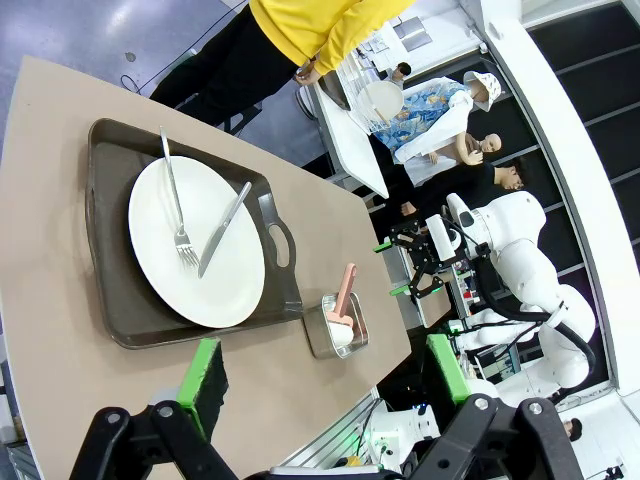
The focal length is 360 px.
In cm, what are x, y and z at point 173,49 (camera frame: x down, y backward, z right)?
(-125.1, -195.8, -93.0)

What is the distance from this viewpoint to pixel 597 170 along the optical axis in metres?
3.319

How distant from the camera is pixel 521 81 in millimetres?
3689

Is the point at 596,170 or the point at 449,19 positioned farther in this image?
the point at 449,19

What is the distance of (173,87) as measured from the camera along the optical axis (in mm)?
1327

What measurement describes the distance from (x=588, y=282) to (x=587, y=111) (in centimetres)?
209.8

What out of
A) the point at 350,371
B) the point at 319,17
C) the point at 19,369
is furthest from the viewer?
the point at 319,17

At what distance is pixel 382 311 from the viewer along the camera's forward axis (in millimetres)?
1095

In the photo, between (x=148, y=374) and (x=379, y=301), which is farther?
(x=379, y=301)

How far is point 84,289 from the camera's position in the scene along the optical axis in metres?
0.327

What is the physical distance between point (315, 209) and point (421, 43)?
12.002 feet

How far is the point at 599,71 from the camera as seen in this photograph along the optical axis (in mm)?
3158

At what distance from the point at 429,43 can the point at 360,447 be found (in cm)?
430.8

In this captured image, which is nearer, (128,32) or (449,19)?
(128,32)

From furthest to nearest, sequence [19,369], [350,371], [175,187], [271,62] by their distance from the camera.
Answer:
[271,62]
[350,371]
[175,187]
[19,369]

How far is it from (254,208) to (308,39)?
68.8cm

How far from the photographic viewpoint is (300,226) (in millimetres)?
814

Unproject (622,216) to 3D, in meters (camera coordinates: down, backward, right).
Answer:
(-0.338, -3.175, 3.542)

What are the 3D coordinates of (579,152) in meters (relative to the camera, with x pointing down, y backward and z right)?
(-1.100, -3.424, 3.079)

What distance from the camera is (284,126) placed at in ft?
10.069

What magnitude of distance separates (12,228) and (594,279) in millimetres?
4833

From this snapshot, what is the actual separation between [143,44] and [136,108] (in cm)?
174.2

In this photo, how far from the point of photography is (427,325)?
2.093 m
